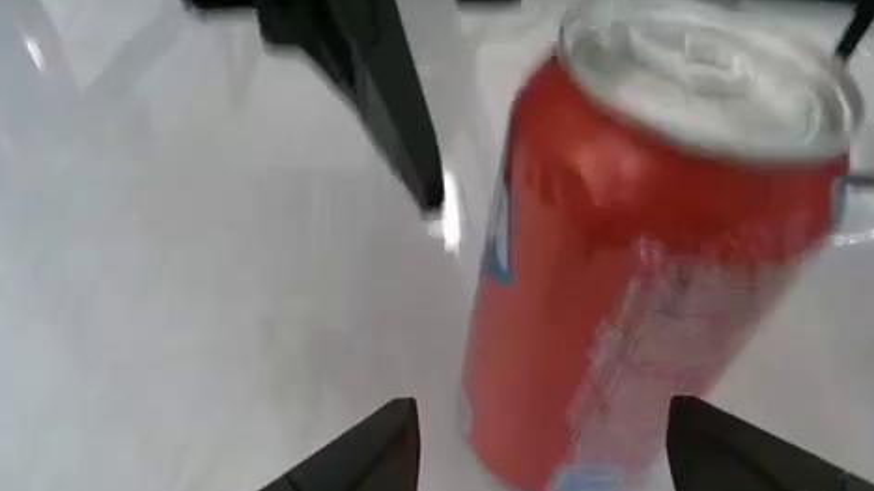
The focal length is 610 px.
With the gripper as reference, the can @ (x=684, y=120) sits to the right.
